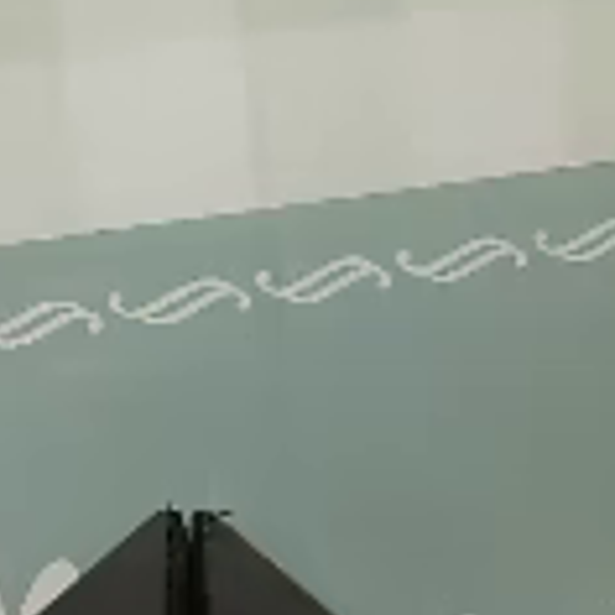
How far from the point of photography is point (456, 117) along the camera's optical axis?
300mm

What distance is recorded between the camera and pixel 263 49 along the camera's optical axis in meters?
0.284

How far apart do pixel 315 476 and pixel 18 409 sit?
0.074 metres

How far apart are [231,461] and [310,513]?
2.4cm

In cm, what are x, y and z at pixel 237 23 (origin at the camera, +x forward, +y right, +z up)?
(28.1, -1.6, 6.3)

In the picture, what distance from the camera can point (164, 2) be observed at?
276 mm

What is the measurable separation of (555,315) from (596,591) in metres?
0.075

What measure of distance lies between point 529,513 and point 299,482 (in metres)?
0.062

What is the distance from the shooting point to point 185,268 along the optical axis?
0.287 meters

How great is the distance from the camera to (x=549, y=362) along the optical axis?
0.317m

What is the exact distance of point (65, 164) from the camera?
0.275 m

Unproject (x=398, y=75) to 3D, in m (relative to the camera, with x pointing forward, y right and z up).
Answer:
(0.294, 0.021, 0.053)

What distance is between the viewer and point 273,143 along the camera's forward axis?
0.945 ft

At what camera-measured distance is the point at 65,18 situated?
27.0cm

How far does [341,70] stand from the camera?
290 mm

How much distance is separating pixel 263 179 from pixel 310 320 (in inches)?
1.38

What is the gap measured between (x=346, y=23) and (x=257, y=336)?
74 millimetres

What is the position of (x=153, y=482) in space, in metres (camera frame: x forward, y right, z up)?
(0.292, -0.036, -0.041)
